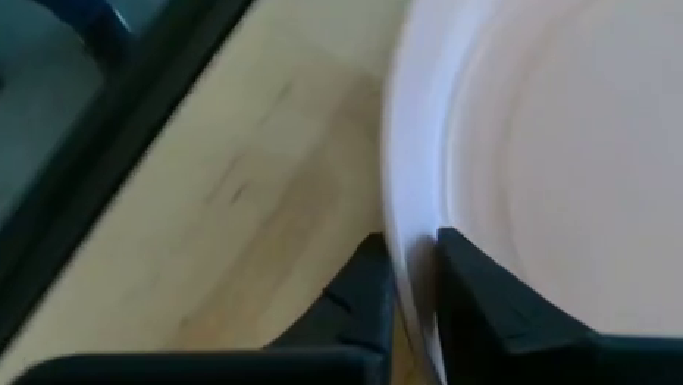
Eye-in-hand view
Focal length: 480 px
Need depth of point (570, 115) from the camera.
11.6 centimetres
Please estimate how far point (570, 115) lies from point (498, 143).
2.0 centimetres
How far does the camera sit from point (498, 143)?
11.6 centimetres
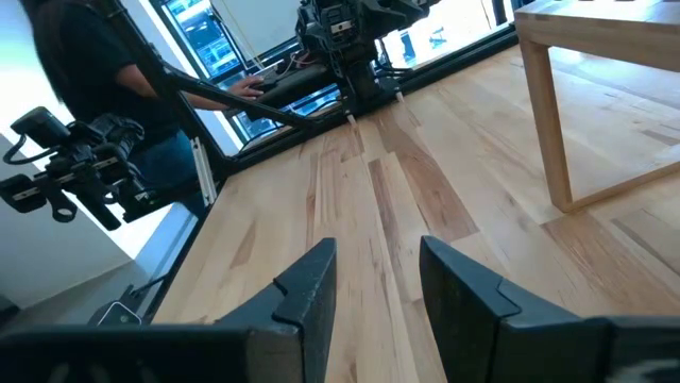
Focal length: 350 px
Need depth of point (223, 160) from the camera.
75.8 centimetres
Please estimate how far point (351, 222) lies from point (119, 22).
57.5 centimetres
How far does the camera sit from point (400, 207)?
40.2 centimetres
